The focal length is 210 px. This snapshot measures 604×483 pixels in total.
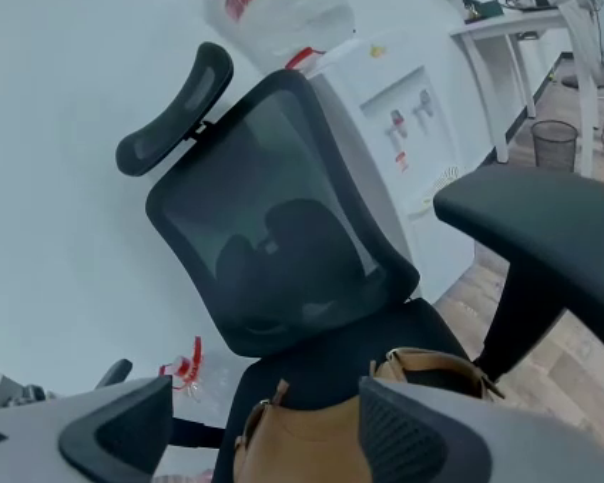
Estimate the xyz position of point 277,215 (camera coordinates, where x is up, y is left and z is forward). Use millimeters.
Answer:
(54, 51, 449)

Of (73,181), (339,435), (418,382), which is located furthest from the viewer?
(73,181)

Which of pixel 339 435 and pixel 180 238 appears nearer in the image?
pixel 339 435

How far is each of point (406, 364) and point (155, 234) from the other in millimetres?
697

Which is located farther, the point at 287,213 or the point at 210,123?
the point at 210,123

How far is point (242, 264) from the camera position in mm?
472

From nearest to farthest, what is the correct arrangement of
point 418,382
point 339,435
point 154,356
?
point 339,435 → point 418,382 → point 154,356

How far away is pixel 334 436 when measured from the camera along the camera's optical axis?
0.229m

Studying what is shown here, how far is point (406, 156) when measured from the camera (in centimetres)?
51.4

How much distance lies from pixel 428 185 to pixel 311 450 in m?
0.648

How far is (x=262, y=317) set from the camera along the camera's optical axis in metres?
0.488

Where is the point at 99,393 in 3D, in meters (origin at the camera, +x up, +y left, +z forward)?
(-0.047, 0.063, 0.038)

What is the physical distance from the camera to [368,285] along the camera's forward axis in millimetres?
449

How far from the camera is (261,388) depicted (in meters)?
0.415

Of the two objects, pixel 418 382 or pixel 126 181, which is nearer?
pixel 418 382

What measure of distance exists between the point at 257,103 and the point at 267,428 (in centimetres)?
65.7

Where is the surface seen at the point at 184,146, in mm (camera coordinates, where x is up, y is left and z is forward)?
(279, 317, 530)

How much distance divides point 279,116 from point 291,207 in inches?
7.97

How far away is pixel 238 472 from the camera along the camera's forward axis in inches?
8.11

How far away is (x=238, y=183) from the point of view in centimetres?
46.5

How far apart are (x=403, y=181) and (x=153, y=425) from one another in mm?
620

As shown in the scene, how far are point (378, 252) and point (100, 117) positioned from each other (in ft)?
2.616

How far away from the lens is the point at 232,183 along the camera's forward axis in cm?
46.9
